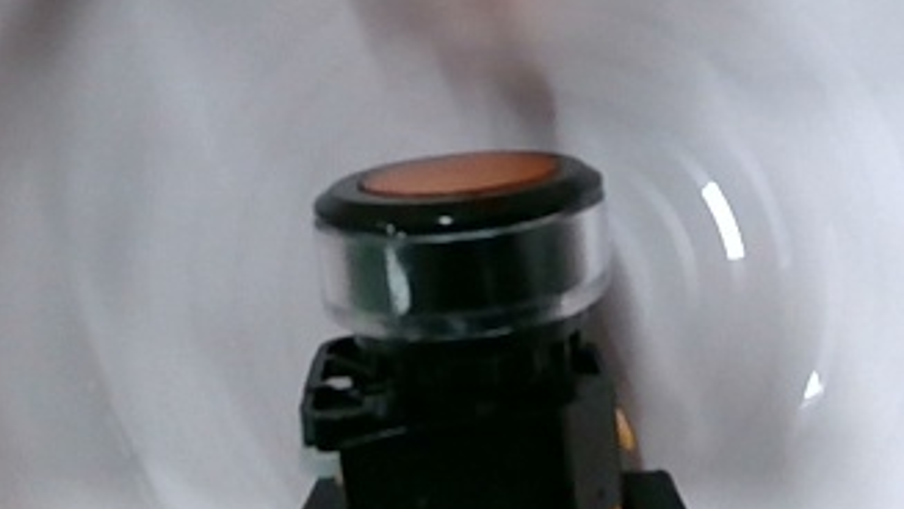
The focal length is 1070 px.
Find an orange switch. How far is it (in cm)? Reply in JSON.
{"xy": [463, 294], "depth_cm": 11.6}
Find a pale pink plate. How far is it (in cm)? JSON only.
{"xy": [42, 294], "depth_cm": 15.2}
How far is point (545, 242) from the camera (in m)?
0.119
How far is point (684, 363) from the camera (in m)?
0.158
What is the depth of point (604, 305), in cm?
15.7
